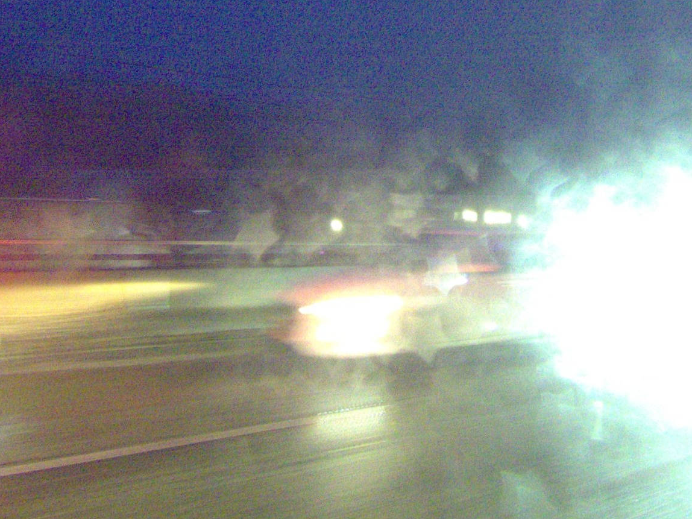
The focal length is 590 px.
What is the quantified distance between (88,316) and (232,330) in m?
1.73

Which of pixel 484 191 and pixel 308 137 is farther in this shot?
pixel 484 191

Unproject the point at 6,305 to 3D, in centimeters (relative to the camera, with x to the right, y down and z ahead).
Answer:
(-370, 48, 650)

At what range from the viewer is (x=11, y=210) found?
4536cm

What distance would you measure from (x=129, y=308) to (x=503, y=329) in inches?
174

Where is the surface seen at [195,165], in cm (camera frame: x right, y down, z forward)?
(-896, -538, 3503)

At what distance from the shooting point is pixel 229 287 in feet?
25.7

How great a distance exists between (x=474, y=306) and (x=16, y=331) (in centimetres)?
507

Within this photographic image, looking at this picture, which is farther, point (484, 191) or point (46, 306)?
point (484, 191)

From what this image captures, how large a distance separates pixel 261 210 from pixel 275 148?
5.24 m

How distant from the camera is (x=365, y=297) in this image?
6.24 meters

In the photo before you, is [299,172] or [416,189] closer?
[299,172]

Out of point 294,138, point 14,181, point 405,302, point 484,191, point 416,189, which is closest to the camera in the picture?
point 405,302

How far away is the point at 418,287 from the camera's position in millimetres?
6251

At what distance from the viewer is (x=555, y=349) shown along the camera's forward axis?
721cm

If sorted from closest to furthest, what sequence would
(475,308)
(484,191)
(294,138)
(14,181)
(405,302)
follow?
(405,302) < (475,308) < (14,181) < (294,138) < (484,191)

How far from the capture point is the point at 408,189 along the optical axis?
75625 mm

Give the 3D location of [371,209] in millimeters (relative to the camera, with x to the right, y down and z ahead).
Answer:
(3433, -6391, 78561)

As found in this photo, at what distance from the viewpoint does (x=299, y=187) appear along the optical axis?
35936mm

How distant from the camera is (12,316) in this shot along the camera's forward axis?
21.5 feet

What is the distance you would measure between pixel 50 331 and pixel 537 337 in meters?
5.63

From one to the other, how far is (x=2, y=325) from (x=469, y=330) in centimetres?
514

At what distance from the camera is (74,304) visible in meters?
6.85
